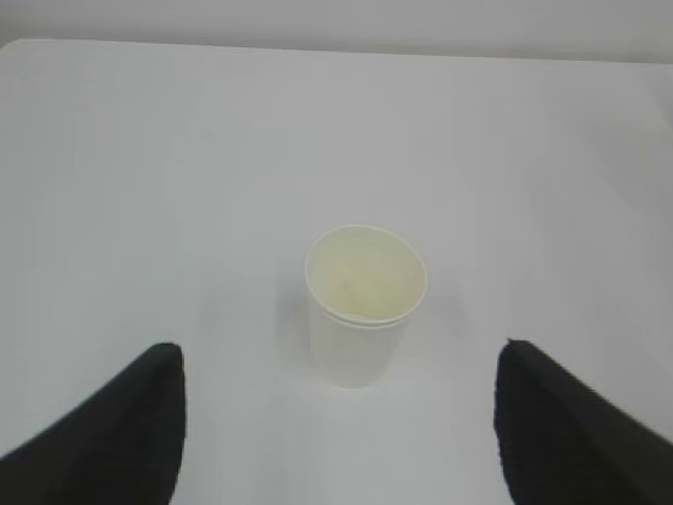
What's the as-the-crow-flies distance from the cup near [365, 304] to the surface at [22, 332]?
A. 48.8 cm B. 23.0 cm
B.
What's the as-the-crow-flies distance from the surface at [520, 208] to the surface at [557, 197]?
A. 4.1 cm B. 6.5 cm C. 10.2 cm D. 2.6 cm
A.
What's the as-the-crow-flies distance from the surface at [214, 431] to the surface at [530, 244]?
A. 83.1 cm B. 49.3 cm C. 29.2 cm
C.
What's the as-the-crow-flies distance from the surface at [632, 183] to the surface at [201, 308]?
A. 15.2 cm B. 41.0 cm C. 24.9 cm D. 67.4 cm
B.
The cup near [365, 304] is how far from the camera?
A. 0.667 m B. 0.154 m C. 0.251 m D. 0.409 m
D.
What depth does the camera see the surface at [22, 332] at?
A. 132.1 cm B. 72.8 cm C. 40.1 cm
C.
